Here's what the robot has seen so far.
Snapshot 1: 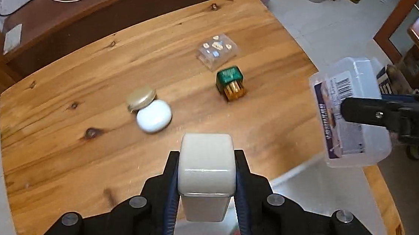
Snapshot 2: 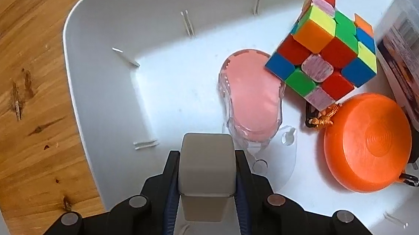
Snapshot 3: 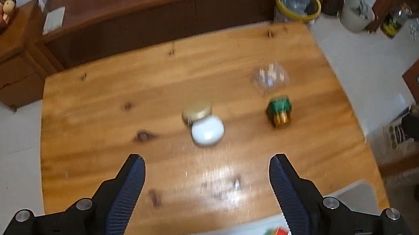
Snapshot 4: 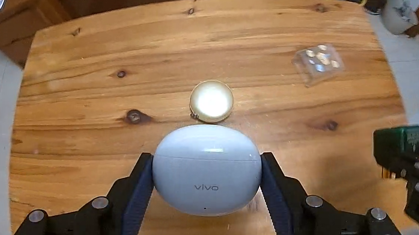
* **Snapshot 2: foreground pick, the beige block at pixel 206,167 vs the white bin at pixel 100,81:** beige block
